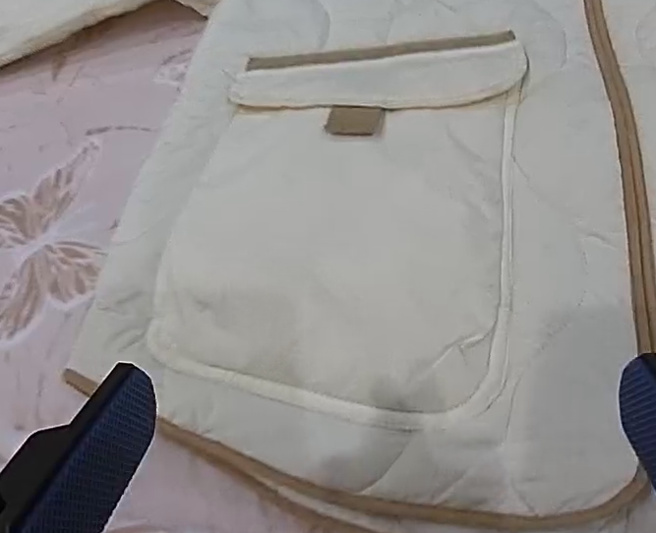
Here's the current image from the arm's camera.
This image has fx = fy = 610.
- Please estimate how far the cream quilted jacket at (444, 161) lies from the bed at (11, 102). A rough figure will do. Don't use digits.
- Three hundred thirty-seven millimetres.
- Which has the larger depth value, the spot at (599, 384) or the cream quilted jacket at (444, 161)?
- The cream quilted jacket at (444, 161).
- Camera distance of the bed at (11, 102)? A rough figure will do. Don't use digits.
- Four hundred nine millimetres.
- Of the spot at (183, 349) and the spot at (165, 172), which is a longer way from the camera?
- The spot at (165, 172).
